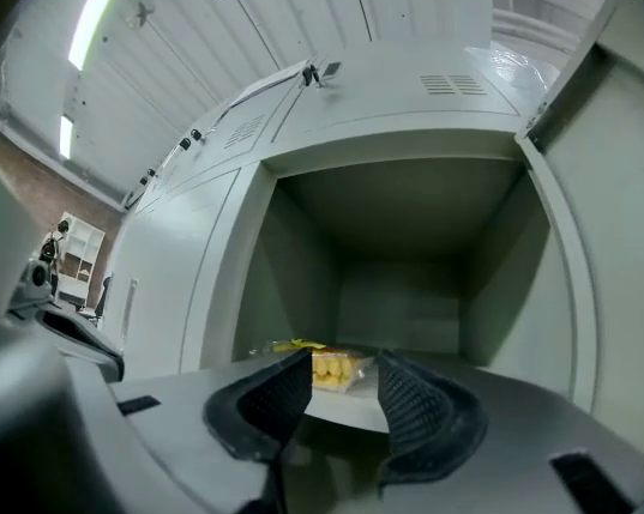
point column 335, row 211 distance to camera - 285 mm.
the packet depth from viewpoint - 145 mm.
measured depth of point column 362, row 118 - 142 mm.
